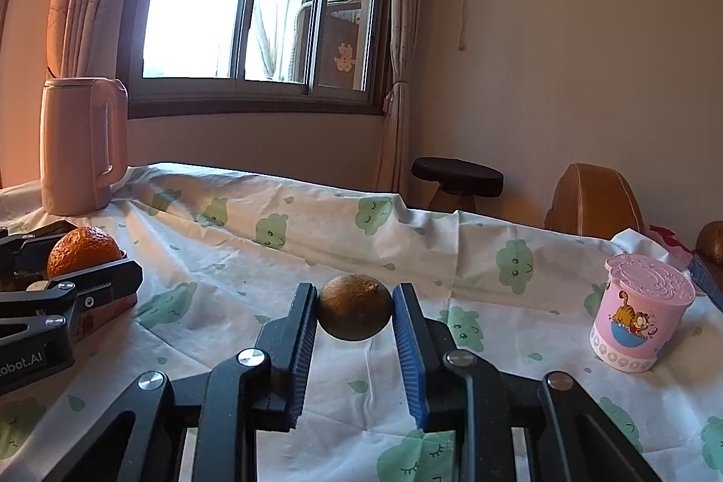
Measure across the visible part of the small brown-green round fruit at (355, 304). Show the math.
True size ≈ 2.4 cm
Edges: (355, 274), (355, 341)
Apparent size = 341 - 274 = 67 px
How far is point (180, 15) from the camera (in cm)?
114.5
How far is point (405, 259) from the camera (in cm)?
35.3
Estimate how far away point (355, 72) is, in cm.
225.0
